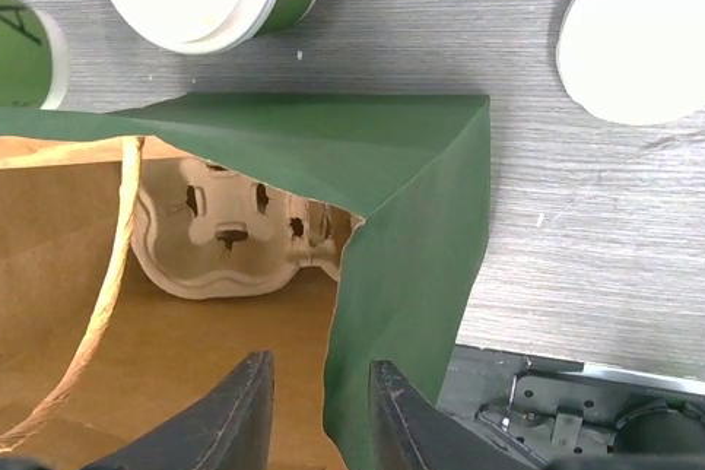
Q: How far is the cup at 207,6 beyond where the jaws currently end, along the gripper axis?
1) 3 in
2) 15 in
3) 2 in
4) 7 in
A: 4) 7 in
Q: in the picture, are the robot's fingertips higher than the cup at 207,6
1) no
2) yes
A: 1) no
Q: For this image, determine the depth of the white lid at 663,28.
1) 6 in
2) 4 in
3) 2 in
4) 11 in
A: 4) 11 in
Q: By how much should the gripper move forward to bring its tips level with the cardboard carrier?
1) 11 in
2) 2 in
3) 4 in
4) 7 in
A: 4) 7 in
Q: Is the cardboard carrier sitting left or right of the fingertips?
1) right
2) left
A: 2) left
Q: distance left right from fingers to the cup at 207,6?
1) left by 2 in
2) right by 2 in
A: 1) left by 2 in
